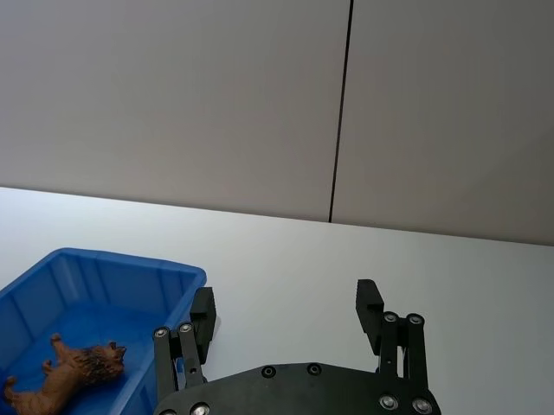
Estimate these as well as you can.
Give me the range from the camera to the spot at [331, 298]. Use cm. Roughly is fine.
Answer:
Maybe 42 centimetres.
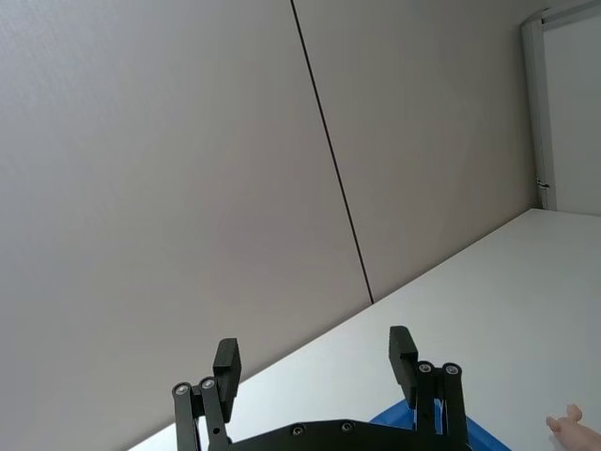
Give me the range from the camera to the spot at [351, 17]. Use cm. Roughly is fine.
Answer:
Maybe 53 centimetres.
